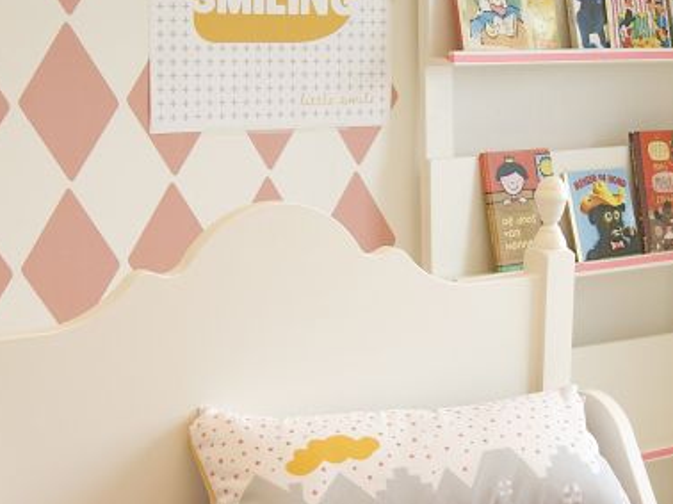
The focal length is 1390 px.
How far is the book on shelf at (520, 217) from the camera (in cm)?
278.9
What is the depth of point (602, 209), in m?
2.916
